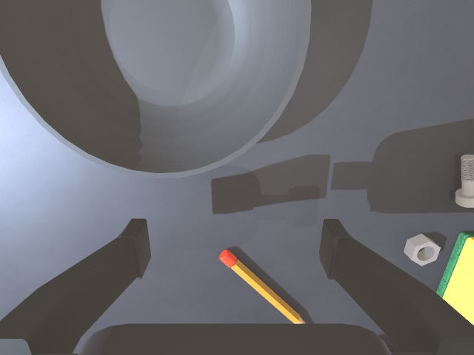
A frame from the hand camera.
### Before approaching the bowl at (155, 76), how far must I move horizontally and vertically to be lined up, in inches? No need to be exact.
Left by 2 in, up by 3 in

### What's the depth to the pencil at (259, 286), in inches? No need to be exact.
9 in

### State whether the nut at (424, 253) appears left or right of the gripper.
Right

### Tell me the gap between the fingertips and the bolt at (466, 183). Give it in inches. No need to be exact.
6 in

